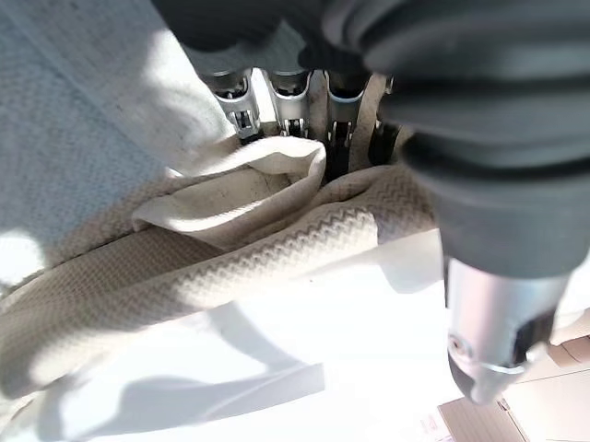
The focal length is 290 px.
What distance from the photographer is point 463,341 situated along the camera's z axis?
0.08 meters

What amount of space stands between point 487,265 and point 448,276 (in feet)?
0.04

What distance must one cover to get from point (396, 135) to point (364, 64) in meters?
0.05

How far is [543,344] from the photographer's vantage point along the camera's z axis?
0.07 meters

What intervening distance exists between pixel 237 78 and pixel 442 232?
7.2 centimetres

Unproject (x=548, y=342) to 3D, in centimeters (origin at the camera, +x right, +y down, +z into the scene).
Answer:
(6.1, 2.6, 7.1)

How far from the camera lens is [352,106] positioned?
9.8 cm

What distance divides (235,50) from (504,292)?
8.3 cm

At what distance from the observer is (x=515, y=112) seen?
1.72 inches

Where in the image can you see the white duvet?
(277,378)

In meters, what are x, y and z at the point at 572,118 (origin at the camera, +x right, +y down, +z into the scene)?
(0.040, -0.018, 0.042)

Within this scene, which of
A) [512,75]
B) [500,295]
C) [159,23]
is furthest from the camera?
[159,23]

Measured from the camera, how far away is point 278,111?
102 mm

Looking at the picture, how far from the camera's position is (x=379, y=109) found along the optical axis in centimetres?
6.4

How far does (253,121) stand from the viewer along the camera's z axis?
104 millimetres

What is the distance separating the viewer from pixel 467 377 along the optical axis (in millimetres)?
82

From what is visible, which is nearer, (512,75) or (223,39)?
(512,75)

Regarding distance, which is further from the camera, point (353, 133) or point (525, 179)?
point (353, 133)
